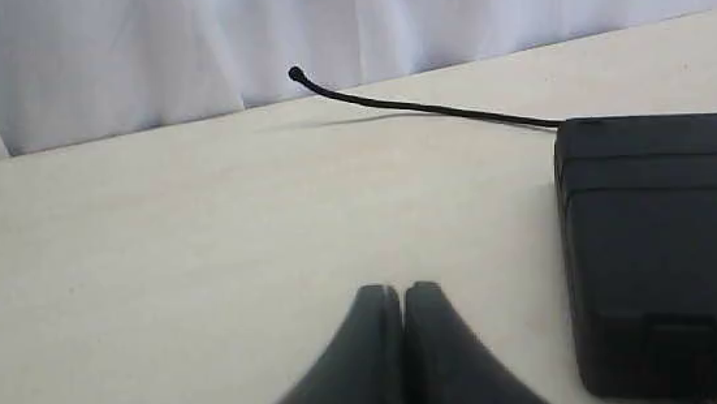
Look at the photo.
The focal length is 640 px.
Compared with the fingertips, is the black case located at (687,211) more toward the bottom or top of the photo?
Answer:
The black case located at (687,211) is nearer the top of the photo than the fingertips.
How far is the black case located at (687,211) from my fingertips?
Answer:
It's 0.283 m.
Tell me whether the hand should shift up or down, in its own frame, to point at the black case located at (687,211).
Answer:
Go down.
